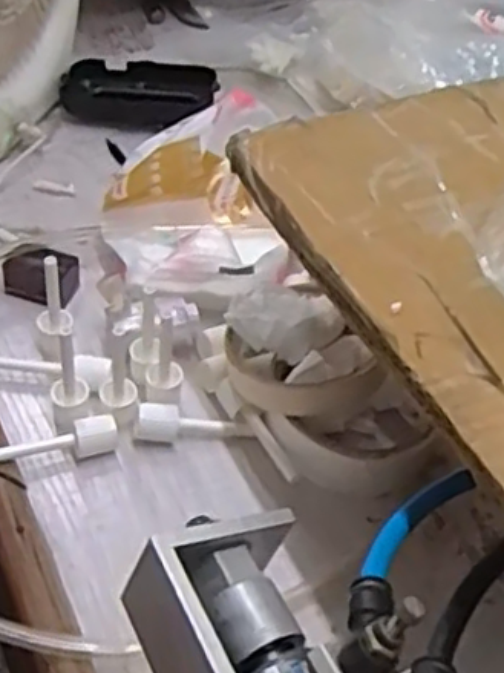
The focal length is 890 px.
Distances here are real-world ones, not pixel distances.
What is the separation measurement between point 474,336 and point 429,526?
5.81 inches

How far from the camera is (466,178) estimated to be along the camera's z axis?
38.2 cm

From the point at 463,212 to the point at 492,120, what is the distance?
68 millimetres

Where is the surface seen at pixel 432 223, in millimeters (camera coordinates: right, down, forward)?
(73, -46, 362)

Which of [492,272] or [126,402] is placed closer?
[492,272]

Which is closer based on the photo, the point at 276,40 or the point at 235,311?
the point at 235,311

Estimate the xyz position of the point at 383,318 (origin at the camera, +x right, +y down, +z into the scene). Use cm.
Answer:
(4.7, -0.7, 32.3)

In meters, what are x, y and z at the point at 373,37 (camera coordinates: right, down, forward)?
(0.085, -0.210, 0.619)

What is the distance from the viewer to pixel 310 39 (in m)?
0.64

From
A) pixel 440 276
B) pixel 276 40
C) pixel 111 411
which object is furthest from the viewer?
pixel 276 40

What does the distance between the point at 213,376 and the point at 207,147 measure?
0.505ft

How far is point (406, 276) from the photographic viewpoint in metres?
0.34

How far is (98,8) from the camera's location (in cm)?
72.9

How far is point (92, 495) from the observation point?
1.398 feet

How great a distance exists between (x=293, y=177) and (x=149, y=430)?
5.79 inches

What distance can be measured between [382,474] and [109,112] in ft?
1.14

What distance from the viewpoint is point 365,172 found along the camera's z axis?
1.258ft

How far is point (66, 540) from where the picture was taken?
407mm

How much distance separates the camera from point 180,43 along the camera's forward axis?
28.65 inches

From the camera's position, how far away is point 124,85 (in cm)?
64.9

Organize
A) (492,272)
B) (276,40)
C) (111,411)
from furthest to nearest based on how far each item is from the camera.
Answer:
1. (276,40)
2. (111,411)
3. (492,272)

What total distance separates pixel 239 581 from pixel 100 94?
1.422 feet

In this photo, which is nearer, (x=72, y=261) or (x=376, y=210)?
(x=376, y=210)
